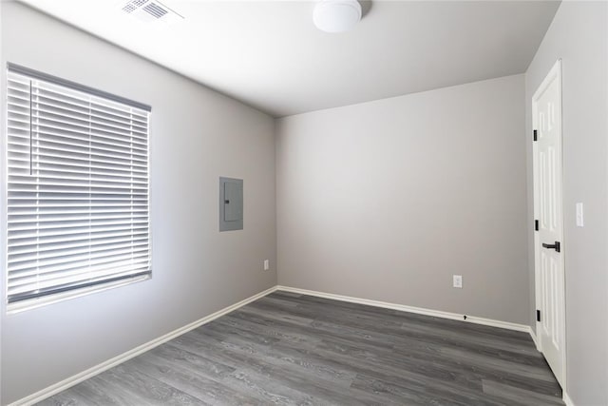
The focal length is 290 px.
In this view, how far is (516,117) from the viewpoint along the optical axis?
2.87 meters

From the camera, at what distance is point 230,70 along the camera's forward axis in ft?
9.20

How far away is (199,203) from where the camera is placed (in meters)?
3.07

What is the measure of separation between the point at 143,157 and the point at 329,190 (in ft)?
7.35

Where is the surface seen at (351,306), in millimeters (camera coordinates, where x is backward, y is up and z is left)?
(-3588, -1293, -599)

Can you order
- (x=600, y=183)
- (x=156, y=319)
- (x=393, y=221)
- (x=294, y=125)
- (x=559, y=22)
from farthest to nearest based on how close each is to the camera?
(x=294, y=125) → (x=393, y=221) → (x=156, y=319) → (x=559, y=22) → (x=600, y=183)

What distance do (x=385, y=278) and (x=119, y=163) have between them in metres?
3.06

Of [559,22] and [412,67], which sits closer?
[559,22]

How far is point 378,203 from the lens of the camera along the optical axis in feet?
11.7

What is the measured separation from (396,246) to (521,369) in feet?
5.17

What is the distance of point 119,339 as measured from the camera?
2.33 m

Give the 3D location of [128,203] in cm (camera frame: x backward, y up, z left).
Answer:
(-246, -1, 150)

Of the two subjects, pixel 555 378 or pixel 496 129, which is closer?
pixel 555 378

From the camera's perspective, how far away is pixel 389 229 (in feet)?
11.5

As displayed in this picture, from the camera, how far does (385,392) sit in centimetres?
194

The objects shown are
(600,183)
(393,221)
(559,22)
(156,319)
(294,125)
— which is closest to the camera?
(600,183)

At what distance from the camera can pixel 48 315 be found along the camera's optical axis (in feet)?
6.37

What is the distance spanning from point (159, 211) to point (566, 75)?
321 cm

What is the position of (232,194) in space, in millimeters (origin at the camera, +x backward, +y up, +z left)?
(-3504, 104, 874)

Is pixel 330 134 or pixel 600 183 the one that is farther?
pixel 330 134

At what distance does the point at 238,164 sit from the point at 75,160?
175 centimetres

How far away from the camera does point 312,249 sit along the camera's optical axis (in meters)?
4.05

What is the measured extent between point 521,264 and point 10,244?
4.14 metres
